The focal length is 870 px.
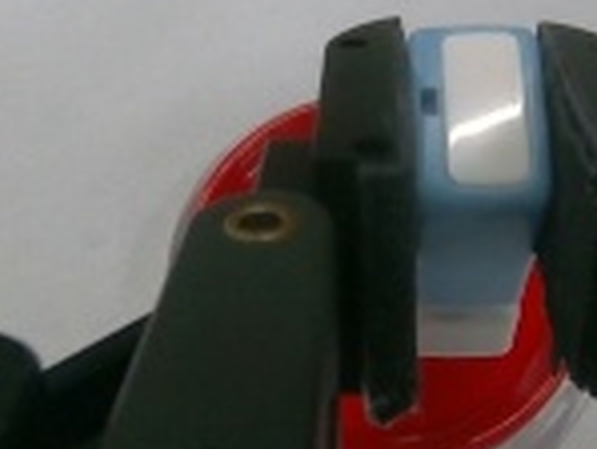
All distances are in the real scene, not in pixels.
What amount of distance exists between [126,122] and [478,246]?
0.107 meters

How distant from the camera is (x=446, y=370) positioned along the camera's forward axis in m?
0.149

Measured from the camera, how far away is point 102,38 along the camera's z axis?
0.201 metres

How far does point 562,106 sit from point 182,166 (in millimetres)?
105

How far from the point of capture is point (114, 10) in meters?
0.205

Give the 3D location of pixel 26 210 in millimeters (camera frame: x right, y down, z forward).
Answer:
(-53, -3, 178)

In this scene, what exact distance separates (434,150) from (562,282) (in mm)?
21

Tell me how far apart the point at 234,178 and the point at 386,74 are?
6.9 centimetres

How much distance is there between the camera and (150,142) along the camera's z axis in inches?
7.34

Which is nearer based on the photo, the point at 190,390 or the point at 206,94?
the point at 190,390

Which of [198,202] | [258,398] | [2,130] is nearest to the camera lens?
[258,398]

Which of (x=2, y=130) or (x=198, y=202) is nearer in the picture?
(x=198, y=202)

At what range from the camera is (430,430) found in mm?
144

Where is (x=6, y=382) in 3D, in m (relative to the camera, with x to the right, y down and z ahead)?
(-0.020, 0.011, 0.065)

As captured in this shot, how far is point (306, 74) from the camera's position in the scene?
0.197 m

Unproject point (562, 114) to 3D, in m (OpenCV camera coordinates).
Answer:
(0.029, -0.012, 0.093)

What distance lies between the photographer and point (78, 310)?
0.168 m

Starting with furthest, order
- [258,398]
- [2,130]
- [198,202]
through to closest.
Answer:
[2,130] > [198,202] > [258,398]

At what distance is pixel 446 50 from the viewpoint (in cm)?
10.4

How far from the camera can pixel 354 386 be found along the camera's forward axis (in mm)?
94

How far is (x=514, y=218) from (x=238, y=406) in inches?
1.91

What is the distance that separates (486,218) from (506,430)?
0.199 ft
